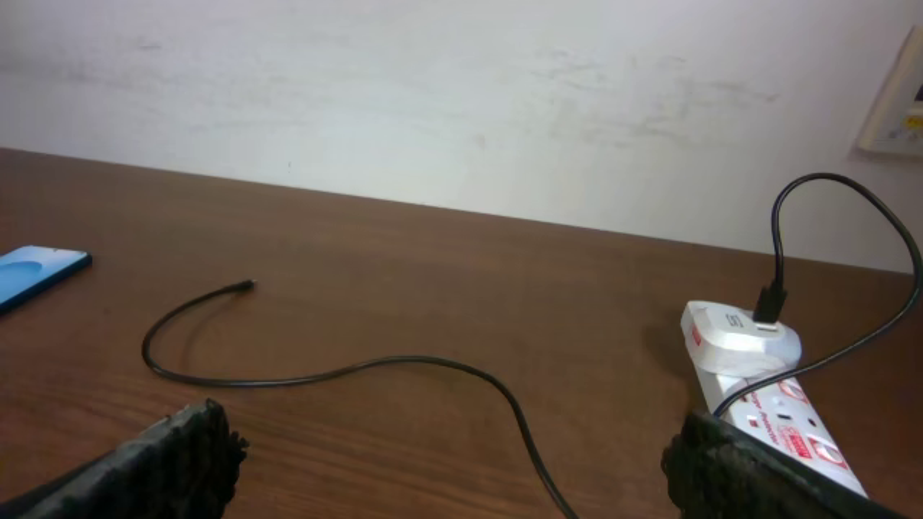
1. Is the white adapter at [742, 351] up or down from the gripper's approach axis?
down
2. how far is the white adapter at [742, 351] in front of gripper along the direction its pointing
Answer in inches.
7.8 in
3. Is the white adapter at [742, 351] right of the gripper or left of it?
right
